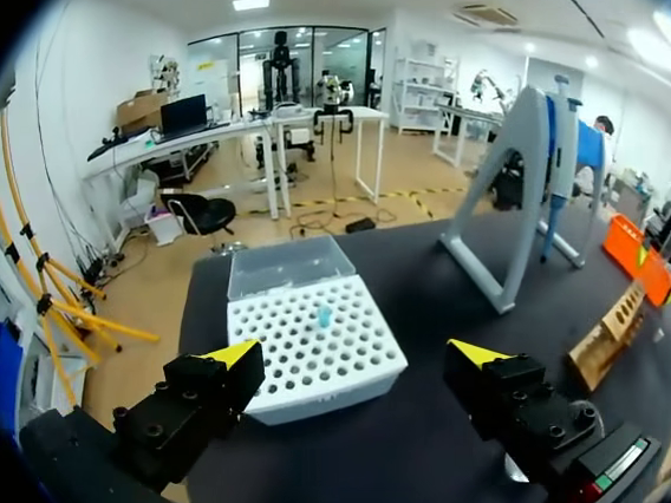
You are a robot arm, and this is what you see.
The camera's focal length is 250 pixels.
Input: Range to pixel 558,350, in cm? Answer in JSON.
Output: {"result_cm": 21.4}
Input: What is the direct line distance between pixel 301,296 and pixel 558,350, in cm? Answer in JSON.
Output: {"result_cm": 33.5}
Input: What's the camera's distance to pixel 272,394, in cm? Answer in JSON.
Output: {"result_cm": 15.0}
Input: Out of pixel 409,52 and pixel 240,204, which one is the farther away? Answer in JSON.
Output: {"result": "pixel 409,52"}
Input: Can you see whether pixel 167,359 or pixel 301,296 is farther from the camera? Answer in JSON.
Output: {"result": "pixel 167,359"}
Input: What's the range from the camera to pixel 501,278, in cm? Answer in JSON.
Output: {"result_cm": 32.2}
Input: Measure the straight-line distance from pixel 240,204 to pixel 167,359. In cm, please. Answer in JSON.
Output: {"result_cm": 143.1}
Input: What is the direct line distance between pixel 272,394 and pixel 409,52, in cm? Answer in JSON.
Output: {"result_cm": 494.6}
